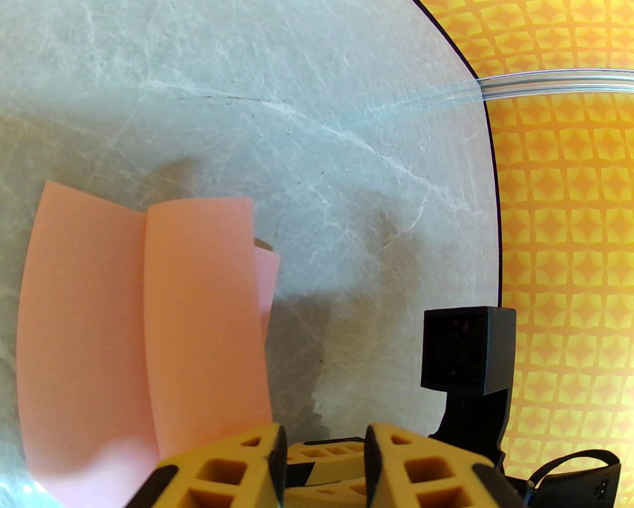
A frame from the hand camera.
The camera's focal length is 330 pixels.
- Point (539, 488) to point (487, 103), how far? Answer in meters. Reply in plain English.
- approx 0.640 m
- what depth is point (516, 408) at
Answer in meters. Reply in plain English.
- Maybe 0.516 m.
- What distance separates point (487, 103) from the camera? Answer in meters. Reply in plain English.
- Maybe 0.528 m.
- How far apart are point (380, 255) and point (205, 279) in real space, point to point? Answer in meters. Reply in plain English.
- Looks like 0.132 m.
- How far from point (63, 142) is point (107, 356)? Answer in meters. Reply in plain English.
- Just about 0.070 m.
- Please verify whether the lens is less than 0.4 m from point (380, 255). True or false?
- True
